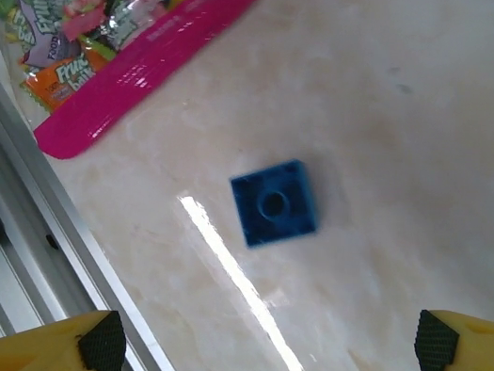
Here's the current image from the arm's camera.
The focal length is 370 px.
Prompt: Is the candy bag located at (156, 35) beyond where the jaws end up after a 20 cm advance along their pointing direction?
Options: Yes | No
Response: No

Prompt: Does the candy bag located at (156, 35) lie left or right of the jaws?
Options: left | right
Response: left

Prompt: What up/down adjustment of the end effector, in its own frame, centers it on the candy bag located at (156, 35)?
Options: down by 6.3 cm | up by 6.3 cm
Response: up by 6.3 cm

